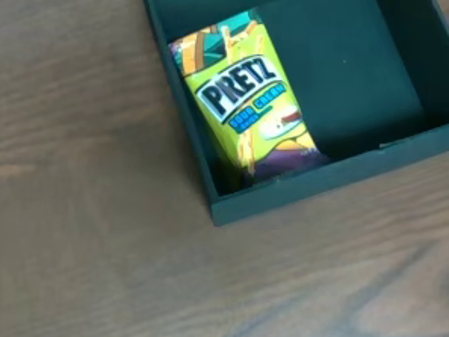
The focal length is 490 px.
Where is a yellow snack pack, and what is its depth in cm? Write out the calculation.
Position in the image: (226, 56)
Opposite edges: (207, 121), (287, 84)
Span in pixels = sqrt((287 - 207)^2 + (121 - 84)^2) = 88 px
True span: about 6.8 cm
Distance = focal length * true span / span in pixels = 490 * 6.8 / 88 = 37.9 cm
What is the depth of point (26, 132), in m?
0.427
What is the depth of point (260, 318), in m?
0.390
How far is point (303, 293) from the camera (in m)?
0.392
